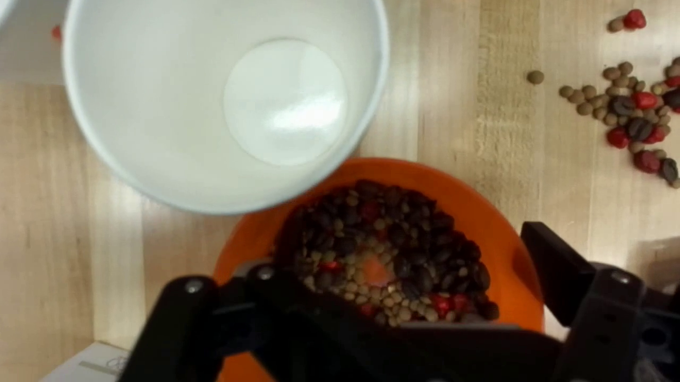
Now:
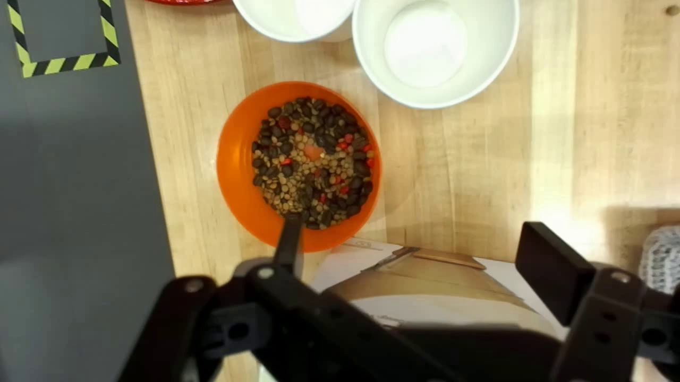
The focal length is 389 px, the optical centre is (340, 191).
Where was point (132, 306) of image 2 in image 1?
out of view
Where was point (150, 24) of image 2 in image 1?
out of view
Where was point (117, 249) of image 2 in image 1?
out of view
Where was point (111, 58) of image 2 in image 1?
out of view
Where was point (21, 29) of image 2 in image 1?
out of view
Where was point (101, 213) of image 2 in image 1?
out of view
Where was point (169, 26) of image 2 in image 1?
out of view
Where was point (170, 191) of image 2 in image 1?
out of view
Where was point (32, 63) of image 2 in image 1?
out of view
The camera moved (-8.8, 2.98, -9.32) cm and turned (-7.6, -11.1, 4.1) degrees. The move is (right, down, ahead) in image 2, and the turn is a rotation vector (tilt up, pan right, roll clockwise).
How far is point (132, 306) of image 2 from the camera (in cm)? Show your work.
Match in image 1: out of view, so can't triangulate
Estimated depth ≈ 169.1 cm
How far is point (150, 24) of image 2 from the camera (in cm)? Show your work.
Match in image 1: out of view, so can't triangulate
Estimated depth ≈ 32.1 cm
